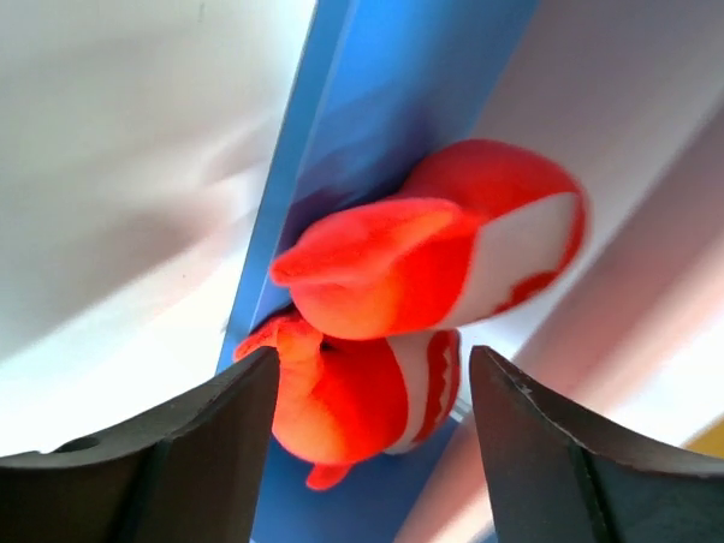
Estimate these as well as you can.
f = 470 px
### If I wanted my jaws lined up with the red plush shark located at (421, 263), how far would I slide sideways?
Relative to the jaws, the side-to-side position of the red plush shark located at (421, 263) is 1.9 cm right.

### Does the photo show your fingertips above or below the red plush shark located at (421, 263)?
The fingertips appear below the red plush shark located at (421, 263) in the photo.

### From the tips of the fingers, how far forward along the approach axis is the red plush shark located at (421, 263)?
The remaining forward travel before the fingers are even with the red plush shark located at (421, 263) is 5.3 cm.

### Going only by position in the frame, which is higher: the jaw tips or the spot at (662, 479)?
In the frame, the jaw tips appear higher than the spot at (662, 479).

